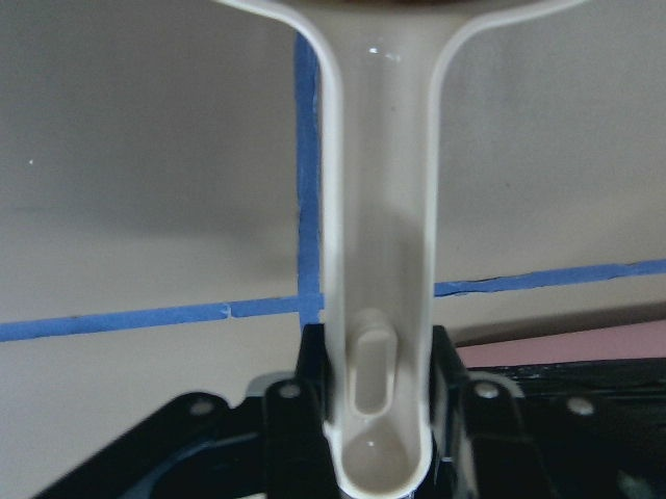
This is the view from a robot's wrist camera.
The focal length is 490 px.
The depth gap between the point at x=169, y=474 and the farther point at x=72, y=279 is 4.7 in.
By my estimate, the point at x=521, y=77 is 8.4 in from the camera.
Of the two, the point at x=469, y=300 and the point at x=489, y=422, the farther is the point at x=469, y=300.
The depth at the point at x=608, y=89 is 8.8 in.
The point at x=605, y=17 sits 8.2 in from the camera.
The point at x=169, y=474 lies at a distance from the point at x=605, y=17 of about 9.3 in.
